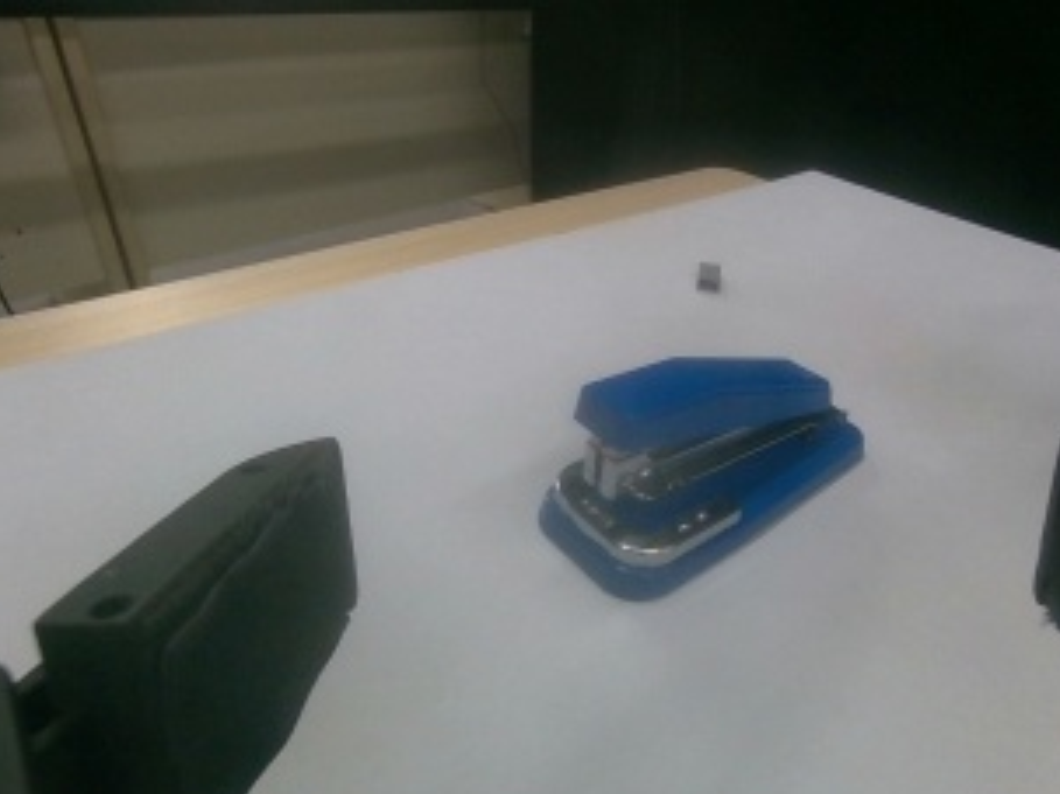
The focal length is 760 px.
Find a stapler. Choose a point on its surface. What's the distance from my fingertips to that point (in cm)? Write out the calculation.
Where the fingertips would meet: at (684, 470), depth ≈ 11.4 cm
Stapler: at (718, 442), depth ≈ 26.7 cm
Forward = object depth - fingertip depth = 26.7 - 11.4 = 15.3 cm
Right of the fingertips ≈ 2.5 cm
Down from the fingertips ≈ 0.0 cm
Distance = √(forward² + right² + down²) = √(15.3² + 2.5² + 0.0²) = 15.5 cm
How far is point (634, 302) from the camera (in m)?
0.418
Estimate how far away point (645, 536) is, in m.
0.241
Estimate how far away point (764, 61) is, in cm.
108.3
